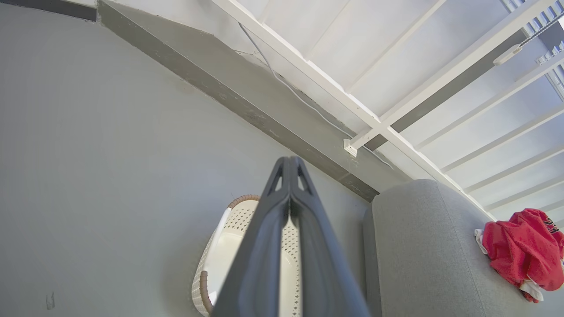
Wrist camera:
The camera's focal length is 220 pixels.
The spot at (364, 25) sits 85 centimeters from the camera.
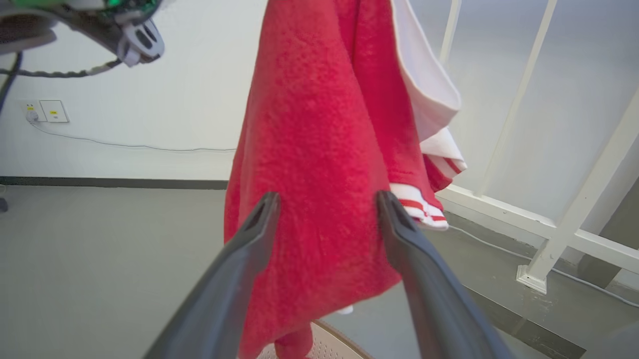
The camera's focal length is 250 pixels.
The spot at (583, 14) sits 58 centimeters from the camera.
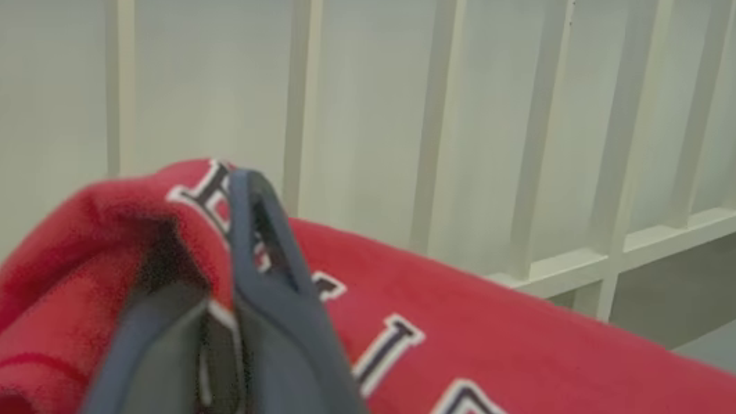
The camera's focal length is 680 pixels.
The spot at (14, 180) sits 73 centimeters from the camera.
